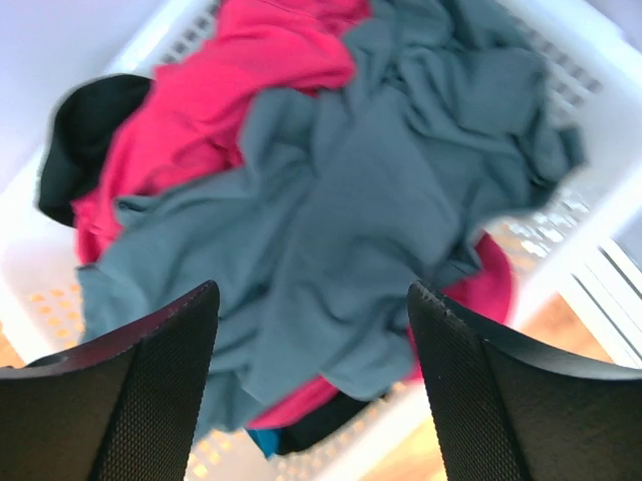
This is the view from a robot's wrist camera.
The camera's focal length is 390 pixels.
the slate blue-grey shirt seen at (381, 230) lateral position vs fingertips = right 3.3 centimetres
gripper lateral delta to the black shirt seen at (90, 130) = left 13.0 centimetres
the black shirt seen at (90, 130) along-axis distance ahead of gripper = 11.1 centimetres
the magenta-pink shirt seen at (231, 80) left/right of gripper = left
the magenta-pink shirt seen at (231, 80) range from camera = 20.8 centimetres
camera depth of the slate blue-grey shirt seen at (381, 230) = 19.0 centimetres
